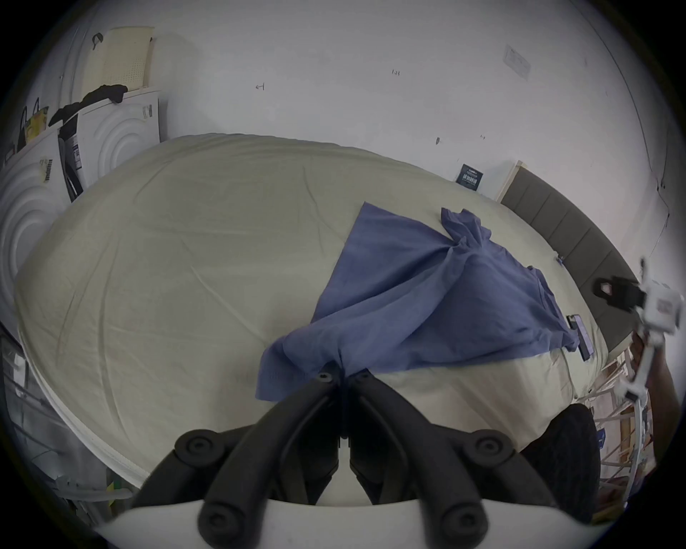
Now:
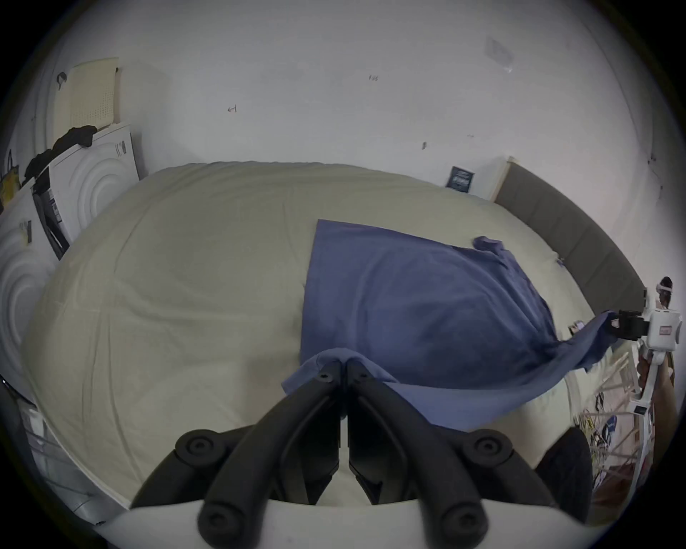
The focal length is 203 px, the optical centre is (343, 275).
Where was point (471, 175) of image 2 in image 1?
[479, 175]
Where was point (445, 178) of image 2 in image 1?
[455, 174]
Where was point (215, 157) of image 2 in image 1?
[236, 130]
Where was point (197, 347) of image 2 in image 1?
[205, 255]
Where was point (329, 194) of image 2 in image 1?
[345, 166]
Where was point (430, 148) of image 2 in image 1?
[442, 144]
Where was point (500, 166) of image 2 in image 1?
[508, 169]
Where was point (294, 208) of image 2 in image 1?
[312, 170]
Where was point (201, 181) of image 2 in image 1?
[223, 144]
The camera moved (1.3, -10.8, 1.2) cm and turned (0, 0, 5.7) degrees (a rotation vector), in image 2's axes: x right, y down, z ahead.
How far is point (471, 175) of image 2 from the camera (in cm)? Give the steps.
Same point in image 1: (479, 175)
Lens distortion: too large to triangulate
Depth: about 99.0 cm
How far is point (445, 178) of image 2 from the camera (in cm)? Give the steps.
Same point in image 1: (455, 174)
Lens distortion: too large to triangulate
Depth: about 101.0 cm
